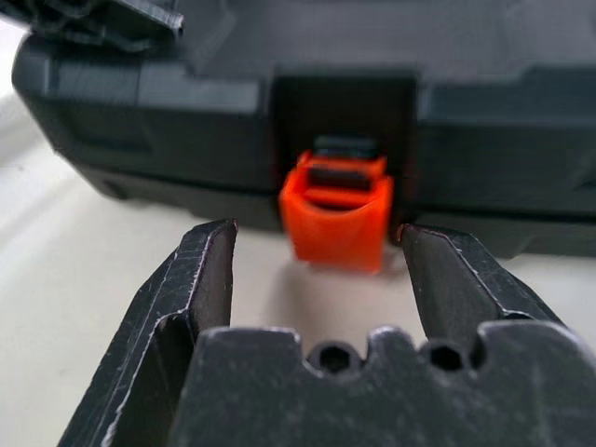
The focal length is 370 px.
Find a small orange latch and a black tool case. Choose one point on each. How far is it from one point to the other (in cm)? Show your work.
Small orange latch: at (336, 214), depth: about 9.5 cm
Black tool case: at (472, 93), depth: about 7.7 cm
Difference in the image plane: about 3.7 cm
Depth difference = 9.5 - 7.7 = 1.8 cm
Distance = sqrt(difference in the image plane^2 + depth difference^2) = sqrt(3.7^2 + 1.8^2) = 4.1 cm
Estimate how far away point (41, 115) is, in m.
0.117
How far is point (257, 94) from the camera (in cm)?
9.0
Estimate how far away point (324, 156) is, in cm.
10.0
